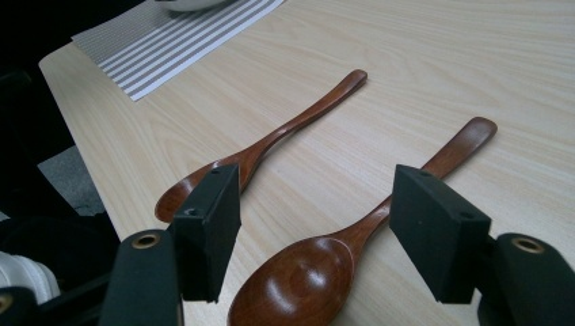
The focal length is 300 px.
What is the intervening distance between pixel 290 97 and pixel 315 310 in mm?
169

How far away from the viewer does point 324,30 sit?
30.6 cm

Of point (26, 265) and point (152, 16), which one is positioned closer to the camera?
point (26, 265)

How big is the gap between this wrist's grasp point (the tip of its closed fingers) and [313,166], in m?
0.086

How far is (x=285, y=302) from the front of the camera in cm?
14.1

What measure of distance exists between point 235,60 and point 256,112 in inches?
3.88

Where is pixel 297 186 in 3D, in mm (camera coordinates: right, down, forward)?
(7, 15, 190)

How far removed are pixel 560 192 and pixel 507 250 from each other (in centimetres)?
12.2

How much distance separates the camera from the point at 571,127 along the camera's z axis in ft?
0.548

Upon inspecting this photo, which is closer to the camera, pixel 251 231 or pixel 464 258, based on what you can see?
pixel 464 258

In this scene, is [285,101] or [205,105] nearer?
[285,101]

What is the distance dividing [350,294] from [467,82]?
0.170m

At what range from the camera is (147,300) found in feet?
0.165

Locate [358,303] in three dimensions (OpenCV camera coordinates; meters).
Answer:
(0.034, 0.067, 0.139)

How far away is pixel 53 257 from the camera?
0.961 ft

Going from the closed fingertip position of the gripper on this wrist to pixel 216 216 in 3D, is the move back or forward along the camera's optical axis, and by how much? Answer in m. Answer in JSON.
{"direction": "back", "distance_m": 0.037}

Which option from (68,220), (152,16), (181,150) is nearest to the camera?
(181,150)

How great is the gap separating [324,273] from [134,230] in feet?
0.449

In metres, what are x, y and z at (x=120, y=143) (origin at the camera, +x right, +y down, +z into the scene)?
(-0.156, -0.018, 0.274)

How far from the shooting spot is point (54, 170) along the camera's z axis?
4.640 ft

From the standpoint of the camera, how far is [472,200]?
0.512 feet

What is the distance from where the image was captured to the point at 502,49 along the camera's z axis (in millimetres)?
221

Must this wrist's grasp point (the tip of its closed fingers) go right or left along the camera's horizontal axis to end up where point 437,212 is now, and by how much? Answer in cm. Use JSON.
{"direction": "right", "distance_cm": 3.1}

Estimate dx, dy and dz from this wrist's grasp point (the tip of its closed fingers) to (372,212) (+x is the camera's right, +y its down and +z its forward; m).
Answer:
(0.037, 0.020, 0.045)

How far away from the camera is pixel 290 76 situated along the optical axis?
27.0 cm

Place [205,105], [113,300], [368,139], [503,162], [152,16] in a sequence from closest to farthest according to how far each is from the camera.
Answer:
[113,300] → [503,162] → [368,139] → [205,105] → [152,16]

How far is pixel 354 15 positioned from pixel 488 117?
0.186m
